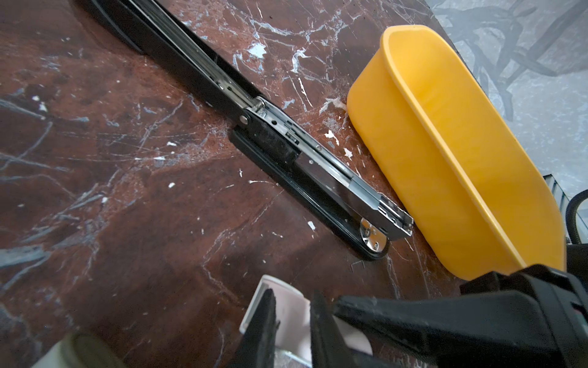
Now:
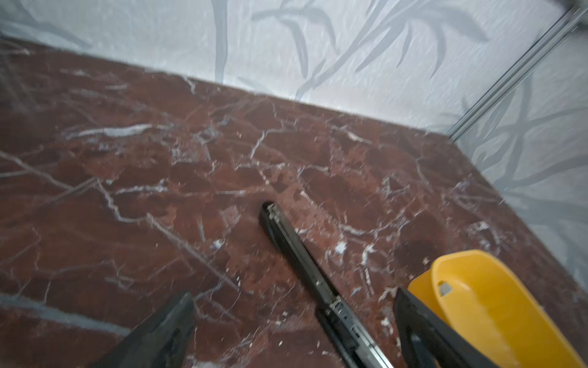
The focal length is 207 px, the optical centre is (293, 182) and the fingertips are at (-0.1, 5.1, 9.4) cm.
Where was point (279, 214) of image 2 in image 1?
out of view
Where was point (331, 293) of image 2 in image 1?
[248, 97]
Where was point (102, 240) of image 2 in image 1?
out of view
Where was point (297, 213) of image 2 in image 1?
out of view
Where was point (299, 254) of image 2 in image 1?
[171, 38]
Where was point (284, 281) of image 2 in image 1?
[160, 97]
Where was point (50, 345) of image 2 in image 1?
out of view
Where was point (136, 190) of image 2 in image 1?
out of view
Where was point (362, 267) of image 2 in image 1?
[293, 75]
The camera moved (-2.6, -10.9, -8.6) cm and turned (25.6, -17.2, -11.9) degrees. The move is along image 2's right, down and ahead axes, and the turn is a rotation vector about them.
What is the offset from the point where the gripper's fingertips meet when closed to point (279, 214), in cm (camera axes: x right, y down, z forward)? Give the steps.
In image 1: out of view, so can't triangulate
Depth ≈ 27.5 cm
Right of the camera ≈ -1.8 cm
Down from the camera ≈ 3.9 cm
From the fingertips = (right, down, depth) − fingertips = (-1.8, 3.9, 27.5) − (-0.1, 5.1, 9.4) = (-1.7, -1.2, 18.1) cm
Between the fingers? no
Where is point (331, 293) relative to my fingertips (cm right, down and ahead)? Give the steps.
In image 1: (248, 97)
Lens distortion: small, but non-square pixels can throw off triangulation
Depth ≈ 23.6 cm
Right of the camera ≈ 4.4 cm
Down from the camera ≈ 11.8 cm
From the fingertips = (right, down, depth) − fingertips = (4.4, 11.8, 23.6) − (-0.1, 5.1, 9.4) = (4.5, 6.7, 14.2) cm
Between the fingers? no
